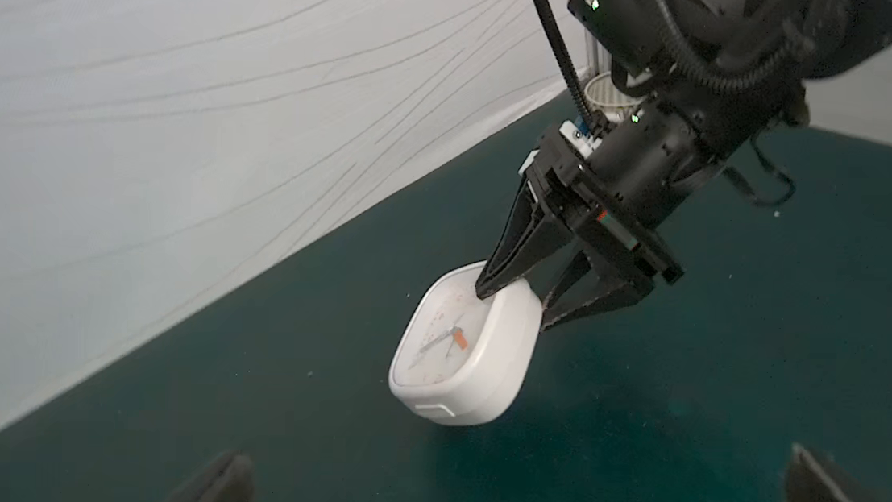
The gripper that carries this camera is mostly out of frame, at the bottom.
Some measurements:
Tell me which way, left or right, the TCP should go for the white alarm.
=> left
Along the tool's pointing axis, how far past the tip is the white alarm in mm?
=> 181mm
